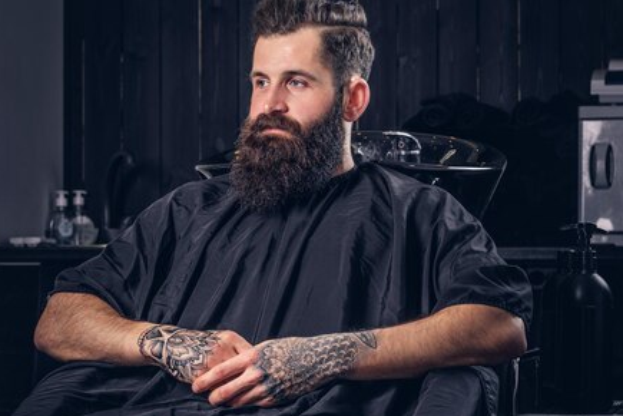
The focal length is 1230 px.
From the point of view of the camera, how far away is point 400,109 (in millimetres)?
3394

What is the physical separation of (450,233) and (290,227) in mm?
298

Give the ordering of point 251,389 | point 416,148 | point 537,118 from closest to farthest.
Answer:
point 251,389
point 416,148
point 537,118

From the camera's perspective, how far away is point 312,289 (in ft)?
6.76

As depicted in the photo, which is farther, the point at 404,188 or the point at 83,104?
the point at 83,104

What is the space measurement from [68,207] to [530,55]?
1339 millimetres

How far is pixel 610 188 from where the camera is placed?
290 cm

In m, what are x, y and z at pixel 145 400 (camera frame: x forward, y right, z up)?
(1.97, -0.27, -0.31)

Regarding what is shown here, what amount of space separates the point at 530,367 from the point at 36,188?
152 centimetres

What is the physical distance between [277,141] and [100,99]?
4.88ft

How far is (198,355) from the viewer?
1920mm

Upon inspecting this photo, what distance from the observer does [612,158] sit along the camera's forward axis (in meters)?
2.90

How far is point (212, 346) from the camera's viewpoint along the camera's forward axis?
1.92 m

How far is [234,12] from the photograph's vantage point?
348cm

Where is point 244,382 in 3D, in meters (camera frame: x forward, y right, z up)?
(1.85, -0.10, -0.26)

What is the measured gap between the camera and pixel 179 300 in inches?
84.0

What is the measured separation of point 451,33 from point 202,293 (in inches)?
59.3

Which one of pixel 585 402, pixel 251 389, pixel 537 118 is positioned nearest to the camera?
pixel 251 389

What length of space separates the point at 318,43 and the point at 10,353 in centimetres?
115

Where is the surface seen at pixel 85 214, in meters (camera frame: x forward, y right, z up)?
(3.43, -0.63, -0.02)

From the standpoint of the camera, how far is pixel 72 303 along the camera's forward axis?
6.89 feet

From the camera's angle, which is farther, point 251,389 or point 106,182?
point 106,182

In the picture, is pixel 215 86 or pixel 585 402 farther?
pixel 215 86
